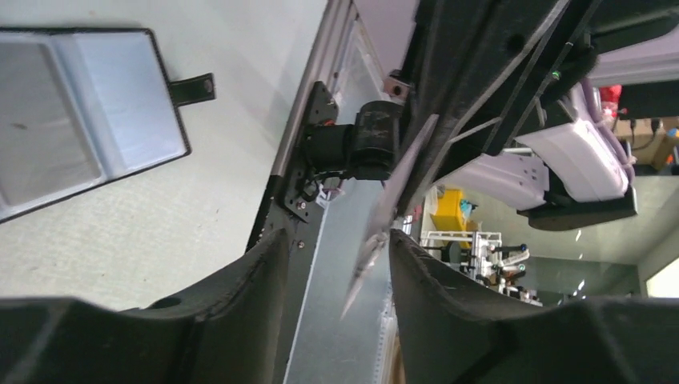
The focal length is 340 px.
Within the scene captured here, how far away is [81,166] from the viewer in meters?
0.231

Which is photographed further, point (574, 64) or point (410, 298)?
point (574, 64)

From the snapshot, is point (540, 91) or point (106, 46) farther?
point (106, 46)

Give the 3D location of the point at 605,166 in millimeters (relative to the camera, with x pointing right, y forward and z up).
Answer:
(268, 346, 27)

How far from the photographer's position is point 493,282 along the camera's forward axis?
2664mm

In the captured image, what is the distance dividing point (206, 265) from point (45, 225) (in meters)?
0.137

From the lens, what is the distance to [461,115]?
137 mm

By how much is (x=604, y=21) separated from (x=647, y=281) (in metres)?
5.172

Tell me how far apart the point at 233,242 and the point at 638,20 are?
0.362 metres

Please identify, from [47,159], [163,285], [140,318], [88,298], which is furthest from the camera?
[163,285]

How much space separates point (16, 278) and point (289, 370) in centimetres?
32.8

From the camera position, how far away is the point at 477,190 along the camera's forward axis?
447mm

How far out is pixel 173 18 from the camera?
29.5 centimetres

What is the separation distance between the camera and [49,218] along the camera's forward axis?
0.218 metres

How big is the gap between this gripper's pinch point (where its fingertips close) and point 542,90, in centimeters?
12.4

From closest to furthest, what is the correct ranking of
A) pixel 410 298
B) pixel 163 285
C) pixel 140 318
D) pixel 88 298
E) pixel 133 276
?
pixel 140 318, pixel 410 298, pixel 88 298, pixel 133 276, pixel 163 285

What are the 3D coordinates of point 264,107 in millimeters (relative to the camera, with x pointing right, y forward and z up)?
(-91, 406, 102)

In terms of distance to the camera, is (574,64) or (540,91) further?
(574,64)

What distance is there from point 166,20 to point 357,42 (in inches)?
16.03

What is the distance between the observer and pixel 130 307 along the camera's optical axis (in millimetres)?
264

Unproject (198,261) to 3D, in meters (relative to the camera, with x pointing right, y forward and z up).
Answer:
(-0.134, 0.321, -0.063)

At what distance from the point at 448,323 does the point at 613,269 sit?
5202mm

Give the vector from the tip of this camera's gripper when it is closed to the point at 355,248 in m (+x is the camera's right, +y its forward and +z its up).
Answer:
(0.028, 0.480, -0.083)

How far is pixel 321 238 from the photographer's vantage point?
52.0cm

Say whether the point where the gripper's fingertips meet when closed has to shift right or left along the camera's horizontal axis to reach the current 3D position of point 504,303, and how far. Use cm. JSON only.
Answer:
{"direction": "right", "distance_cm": 3.4}

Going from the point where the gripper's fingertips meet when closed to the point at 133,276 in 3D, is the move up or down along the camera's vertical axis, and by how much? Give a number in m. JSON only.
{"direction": "down", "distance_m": 0.047}

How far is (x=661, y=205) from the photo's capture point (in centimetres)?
361.0
